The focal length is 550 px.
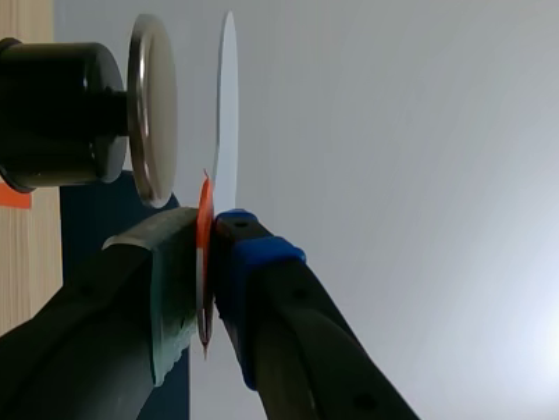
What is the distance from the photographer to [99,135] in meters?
0.134

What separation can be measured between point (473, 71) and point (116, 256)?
100.8 centimetres

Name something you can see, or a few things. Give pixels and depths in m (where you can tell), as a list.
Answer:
- black stopper [59, 116]: 0.127 m
- metal plate [156, 110]

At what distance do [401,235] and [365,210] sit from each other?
11.2cm

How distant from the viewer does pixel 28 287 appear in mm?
460

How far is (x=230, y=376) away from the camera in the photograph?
5.121ft

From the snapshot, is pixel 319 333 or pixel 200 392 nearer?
pixel 319 333

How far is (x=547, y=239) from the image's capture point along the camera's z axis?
1.227 meters

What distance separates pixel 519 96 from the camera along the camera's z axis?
1025mm

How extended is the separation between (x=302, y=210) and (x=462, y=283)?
0.445 m

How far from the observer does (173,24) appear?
0.927 m

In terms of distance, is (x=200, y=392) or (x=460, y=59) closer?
(x=460, y=59)

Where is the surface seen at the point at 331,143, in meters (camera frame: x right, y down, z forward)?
(0.102, -0.130, 1.078)

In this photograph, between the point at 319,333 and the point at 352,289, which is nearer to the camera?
the point at 319,333

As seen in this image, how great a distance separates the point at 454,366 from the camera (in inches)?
59.91

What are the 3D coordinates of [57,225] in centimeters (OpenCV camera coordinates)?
(-22.2, 1.6, 53.5)

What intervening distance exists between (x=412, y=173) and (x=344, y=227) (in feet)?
0.631

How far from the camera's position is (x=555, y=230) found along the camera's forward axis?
1210 millimetres
